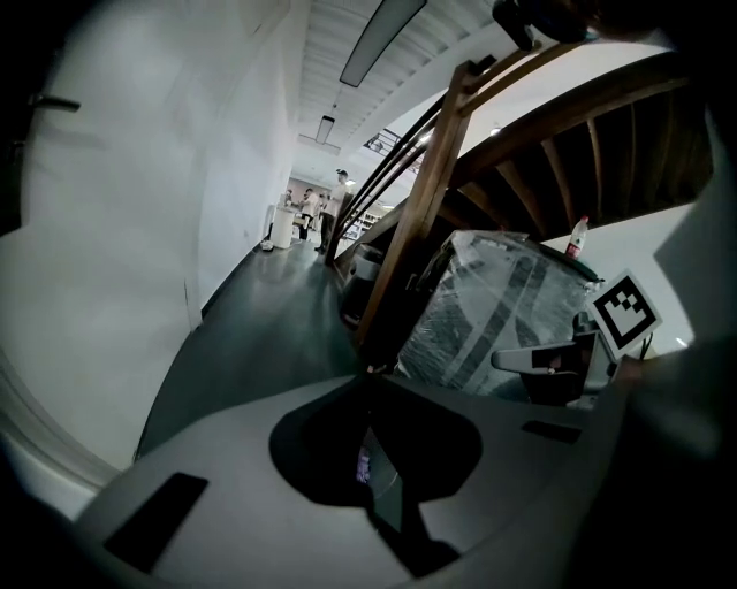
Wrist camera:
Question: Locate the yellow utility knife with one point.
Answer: no yellow utility knife in view

Question: What depth would a depth sensor at the camera report for the wooden staircase at pixel (x=420, y=219), in m? Leave out the unit.
Answer: 0.97

